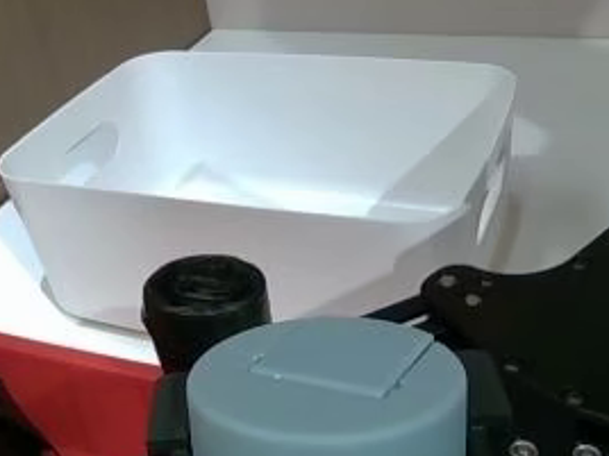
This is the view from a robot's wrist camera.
I'd like to know which is nearer the camera: point 344,44 or point 566,80.
=> point 566,80
Is point 555,128 in excess of 0.5 metres from the lens? Yes or no?
=> yes
Estimate, in the real 3D scene, the distance from point 555,128 to point 298,166.
=> 0.227 metres
What is the distance between the camera and point 537,57?
=> 0.867 metres
In three-dimensional space, how far apart are point 344,44 and point 485,395?
=> 0.819 metres
Please tell me the depth of point 298,166 as seen from the camera.
=> 0.699 metres
